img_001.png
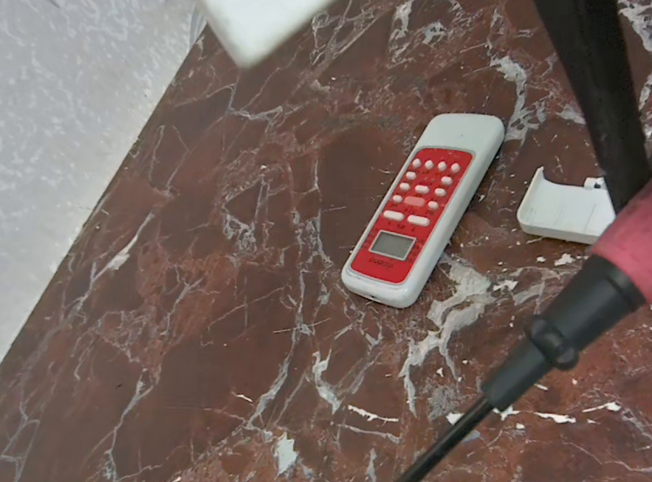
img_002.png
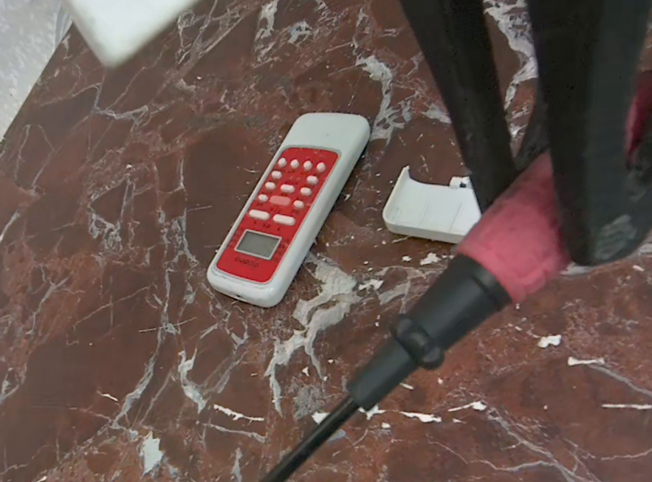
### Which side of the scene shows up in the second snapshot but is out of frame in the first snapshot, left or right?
right

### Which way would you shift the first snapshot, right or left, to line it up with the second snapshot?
left

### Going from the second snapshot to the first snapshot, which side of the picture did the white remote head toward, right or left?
right

